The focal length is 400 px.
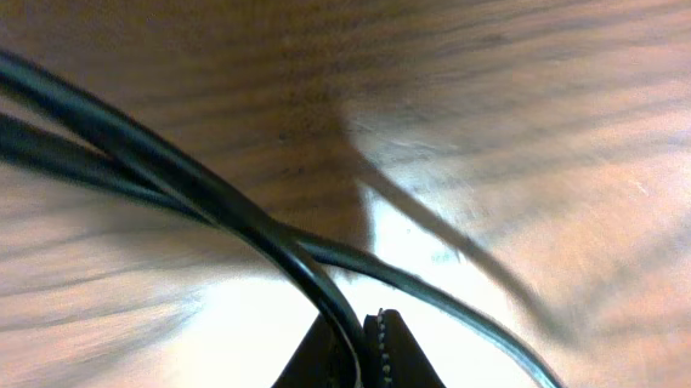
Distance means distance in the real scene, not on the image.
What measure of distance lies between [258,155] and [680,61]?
0.104 m

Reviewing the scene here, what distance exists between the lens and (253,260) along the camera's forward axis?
0.100 meters

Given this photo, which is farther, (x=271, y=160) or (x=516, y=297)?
(x=516, y=297)

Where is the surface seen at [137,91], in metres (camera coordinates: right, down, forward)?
(-0.042, -0.021, 0.081)

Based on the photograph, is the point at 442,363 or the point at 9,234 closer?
the point at 9,234

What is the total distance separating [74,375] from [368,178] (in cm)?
9.7

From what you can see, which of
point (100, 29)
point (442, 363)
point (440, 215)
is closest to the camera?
point (100, 29)

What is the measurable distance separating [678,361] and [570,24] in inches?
5.32

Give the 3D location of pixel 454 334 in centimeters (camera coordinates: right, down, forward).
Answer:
(3.3, 4.3, 11.9)

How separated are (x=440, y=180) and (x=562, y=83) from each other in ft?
0.119

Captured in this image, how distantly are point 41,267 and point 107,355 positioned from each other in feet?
0.099

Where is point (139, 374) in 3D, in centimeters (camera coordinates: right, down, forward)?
(-5.8, 5.1, 11.2)

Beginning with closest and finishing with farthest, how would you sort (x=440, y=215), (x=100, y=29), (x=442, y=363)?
(x=100, y=29) < (x=440, y=215) < (x=442, y=363)

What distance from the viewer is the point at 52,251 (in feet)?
0.307

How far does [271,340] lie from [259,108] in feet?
0.212

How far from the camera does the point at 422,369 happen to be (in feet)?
0.213

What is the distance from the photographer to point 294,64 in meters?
0.083

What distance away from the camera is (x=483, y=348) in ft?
0.402

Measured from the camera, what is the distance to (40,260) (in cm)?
9.4

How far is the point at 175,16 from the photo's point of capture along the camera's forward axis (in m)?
0.076

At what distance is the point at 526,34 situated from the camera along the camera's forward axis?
0.085 m

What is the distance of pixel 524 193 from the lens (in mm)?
102

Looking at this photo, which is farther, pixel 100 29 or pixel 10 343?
pixel 10 343
